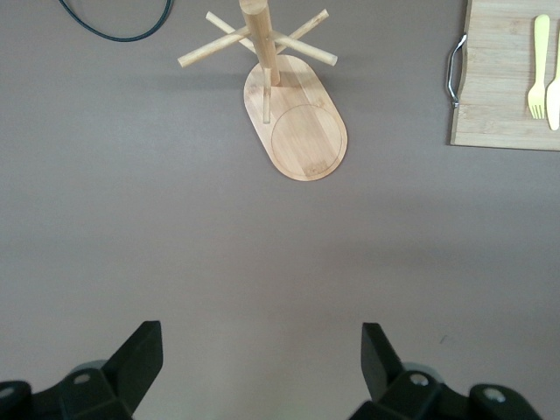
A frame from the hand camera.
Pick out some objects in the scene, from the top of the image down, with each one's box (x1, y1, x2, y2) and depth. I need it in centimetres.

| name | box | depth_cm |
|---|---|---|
| wooden mug holder | [178, 0, 347, 181] | 57.7 |
| wooden tray | [451, 0, 560, 150] | 54.9 |
| yellow fork | [528, 15, 550, 119] | 54.8 |

